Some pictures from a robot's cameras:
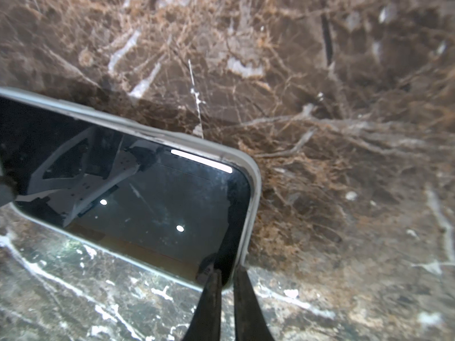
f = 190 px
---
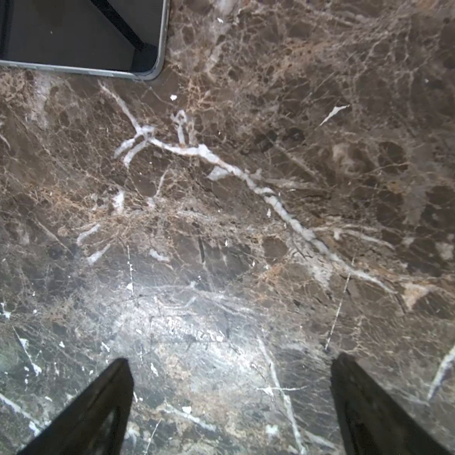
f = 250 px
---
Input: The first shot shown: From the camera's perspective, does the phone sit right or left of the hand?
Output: left
